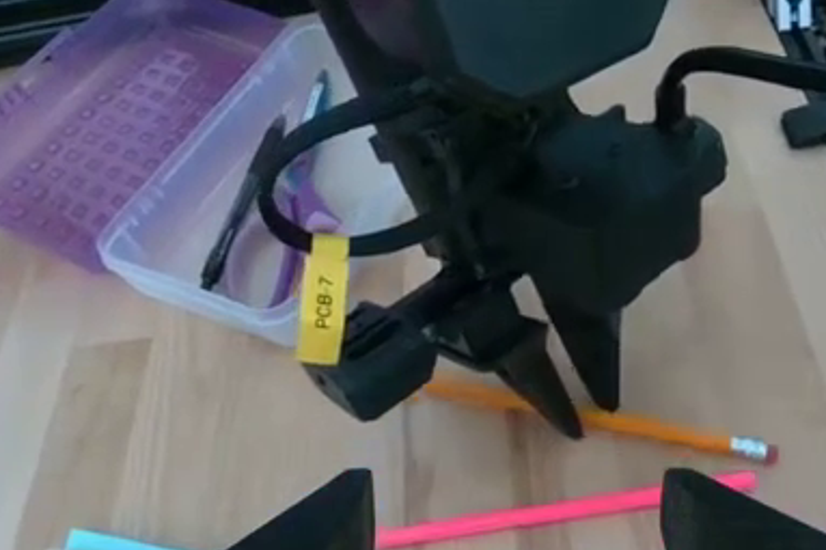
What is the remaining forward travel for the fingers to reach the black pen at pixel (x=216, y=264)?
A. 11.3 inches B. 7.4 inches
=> A
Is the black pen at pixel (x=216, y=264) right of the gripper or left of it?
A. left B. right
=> A
